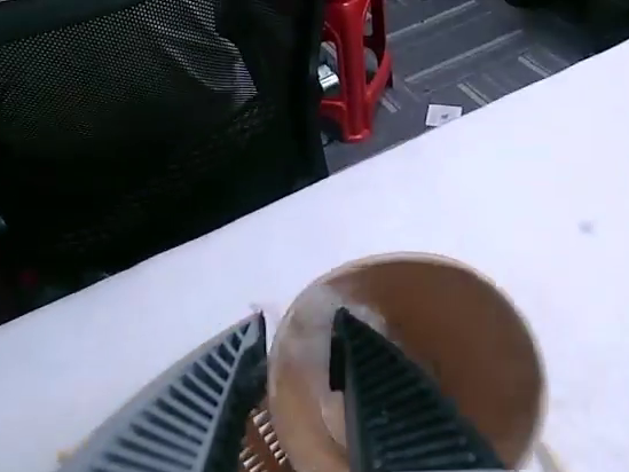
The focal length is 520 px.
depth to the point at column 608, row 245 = 37 cm
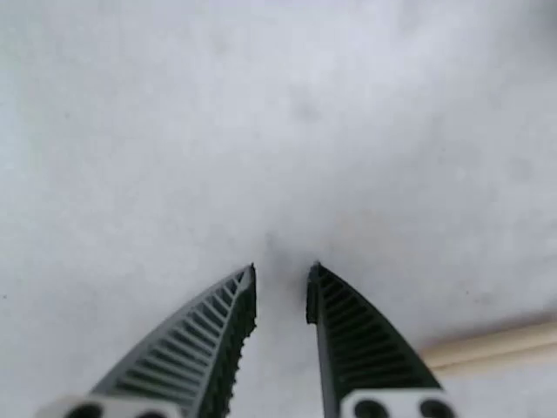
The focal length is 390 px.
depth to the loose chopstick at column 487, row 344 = 14 cm
